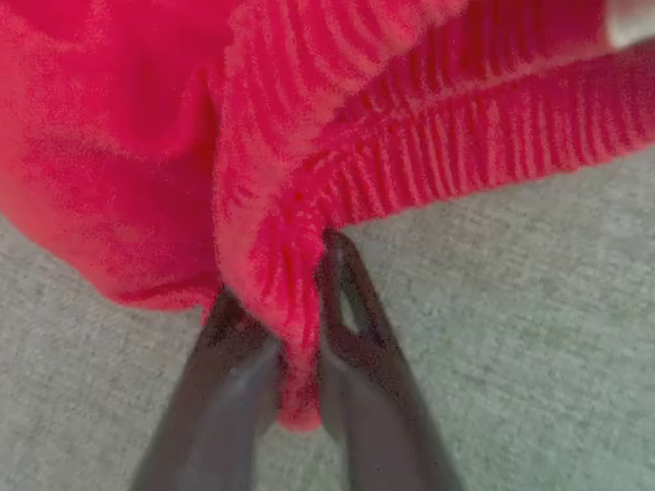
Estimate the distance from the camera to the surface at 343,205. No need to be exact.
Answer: 93 mm
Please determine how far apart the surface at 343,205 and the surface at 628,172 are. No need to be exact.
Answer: 42 mm
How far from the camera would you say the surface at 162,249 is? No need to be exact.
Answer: 99 mm
